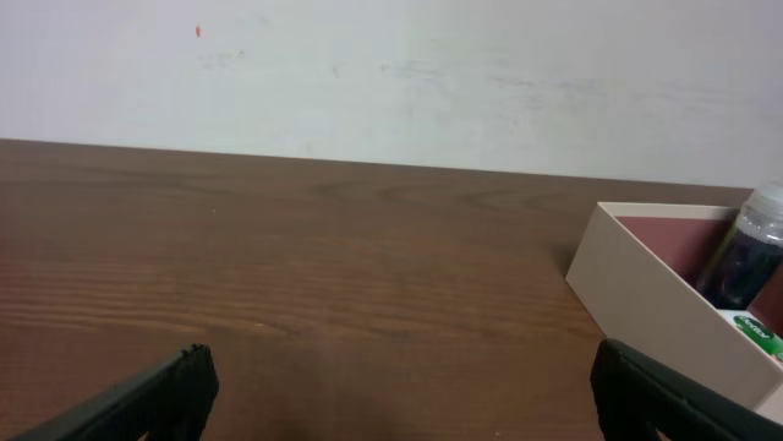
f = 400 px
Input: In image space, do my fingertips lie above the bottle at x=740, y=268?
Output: no
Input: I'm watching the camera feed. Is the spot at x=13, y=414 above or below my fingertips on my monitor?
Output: below
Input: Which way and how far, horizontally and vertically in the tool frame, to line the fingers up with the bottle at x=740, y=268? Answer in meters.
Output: right 0.312 m, then down 0.122 m
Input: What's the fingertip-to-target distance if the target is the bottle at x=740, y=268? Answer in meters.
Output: 0.405 m
